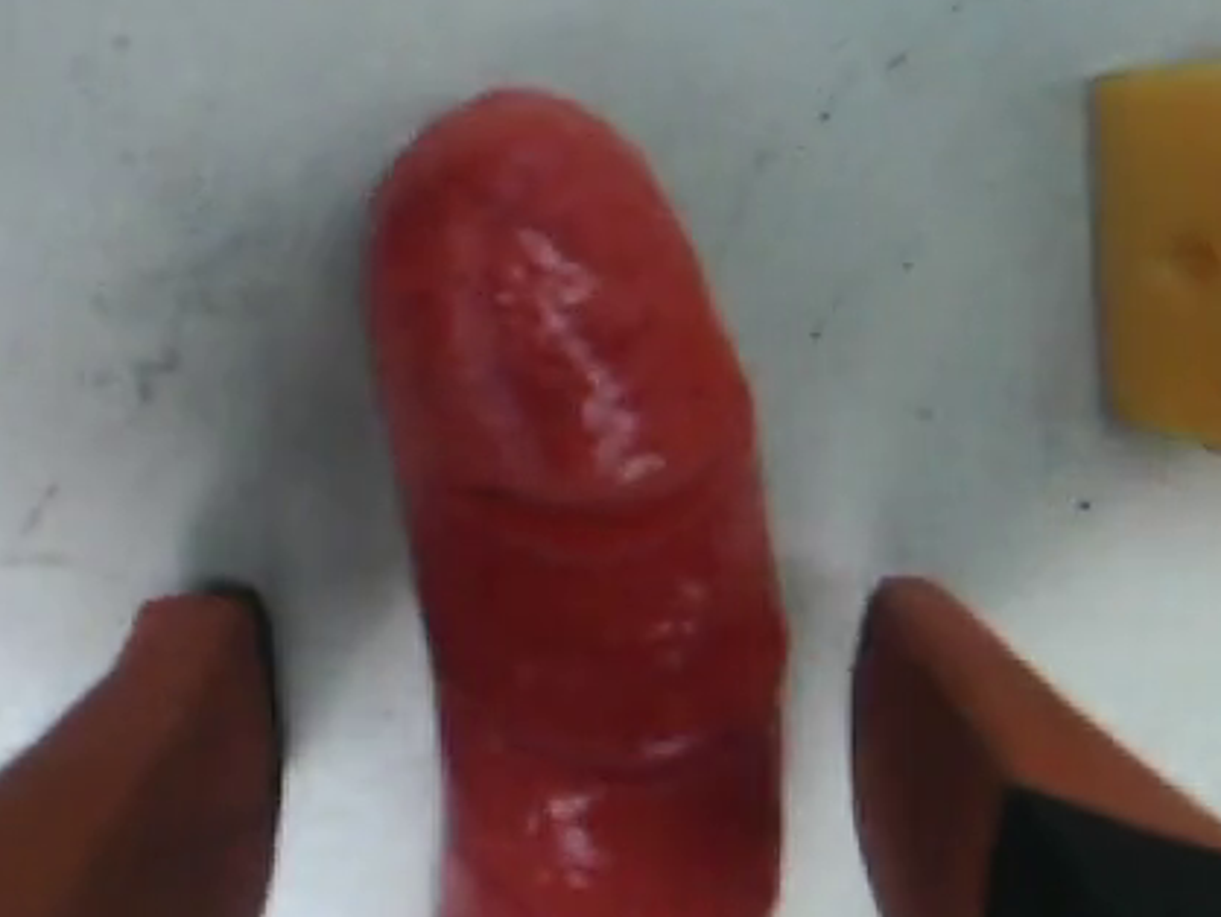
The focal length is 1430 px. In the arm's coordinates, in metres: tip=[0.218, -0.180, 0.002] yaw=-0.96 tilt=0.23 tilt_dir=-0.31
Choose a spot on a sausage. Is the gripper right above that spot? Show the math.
Sausage: pixel (582, 646)
Where the gripper would land: (567, 698)
Gap right in the picture: about -0.002 m
Gap up in the picture: about 0.013 m
Picture right, in the arm's axes = (cos(yaw), sin(yaw)) = (cos(-0.96), sin(-0.96)) = (0.574, -0.819)
Picture up, in the arm's axes = (-sin(yaw), cos(yaw)) = (0.819, 0.574)
Move = gap right * picture right + gap up * picture up = -0.002 * (0.574, -0.819) + 0.013 * (0.819, 0.574) = (0.009, 0.009) m
Target = tip + move = (0.218, -0.180) + (0.009, 0.009) = (0.227, -0.171) m
Distance to move = sqrt(0.009^2 + 0.009^2) = 0.013 m
Lined up (within 0.02 m)? 0.013 < 0.02, so yes
